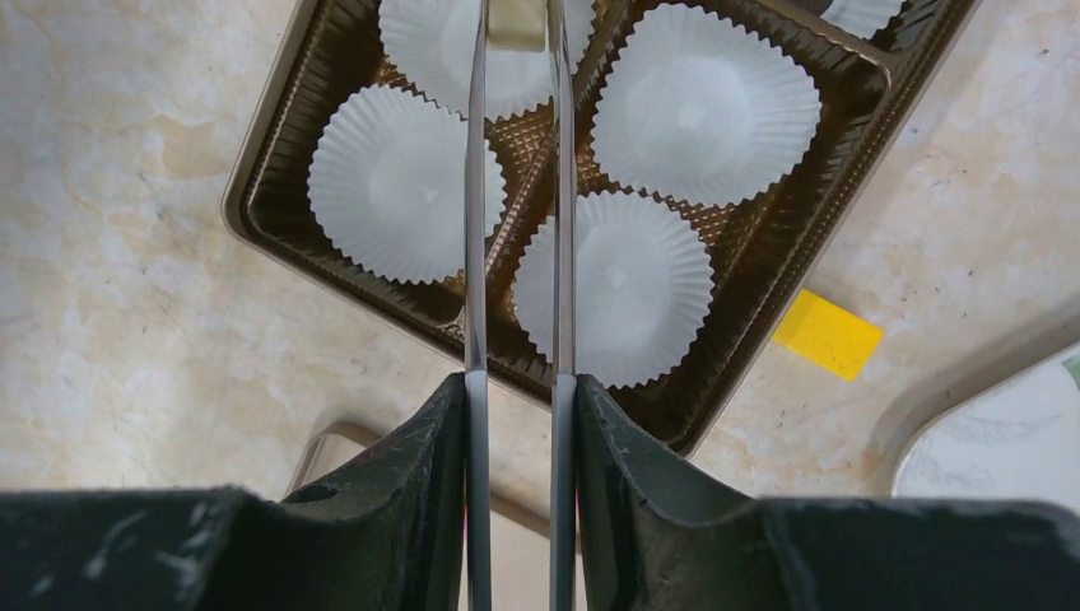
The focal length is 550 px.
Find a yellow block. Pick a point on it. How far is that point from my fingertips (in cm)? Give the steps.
Where the fingertips would meet: pixel (525, 385), depth ~ 14.9 cm
Yellow block: pixel (823, 331), depth ~ 22.0 cm
Ahead = object depth - fingertip depth = 22.0 - 14.9 = 7.1 cm
Right of the fingertips ~ 11.8 cm
Down from the fingertips ~ -1.1 cm
Total distance = sqrt(ahead**2 + right**2 + down**2) = sqrt(7.1**2 + 11.8**2 + (-1.1)**2) = 13.8 cm
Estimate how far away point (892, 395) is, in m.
0.245
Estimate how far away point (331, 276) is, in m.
0.210
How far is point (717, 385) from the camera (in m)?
0.203
